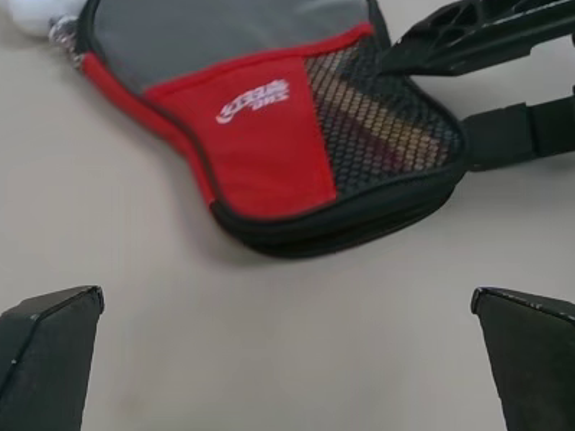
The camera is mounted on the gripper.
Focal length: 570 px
What's the camera depth reading for pixel [241, 94]?
Approximately 30.4 centimeters.

What's the camera depth reading for pixel [489, 18]?
Approximately 22.7 centimeters.

What's the camera depth reading for pixel [342, 137]?
Approximately 27.9 centimeters.

What's the camera depth reading for pixel [77, 340]?
Approximately 8.7 centimeters.

